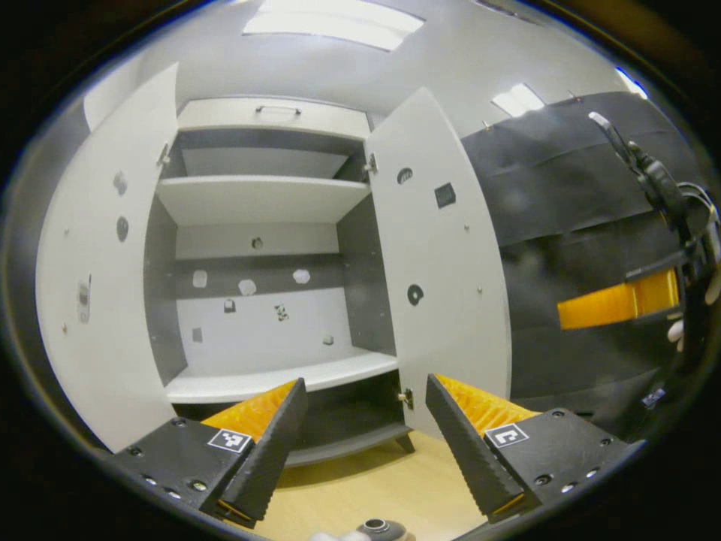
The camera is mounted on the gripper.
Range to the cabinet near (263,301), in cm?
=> 59.4 centimetres.
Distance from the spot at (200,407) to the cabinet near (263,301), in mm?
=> 385 millimetres.
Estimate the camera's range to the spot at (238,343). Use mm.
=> 537 millimetres.
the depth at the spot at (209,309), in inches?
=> 20.5 inches.
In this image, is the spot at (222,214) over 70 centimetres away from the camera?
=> No.
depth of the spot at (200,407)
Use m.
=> 0.413 metres.
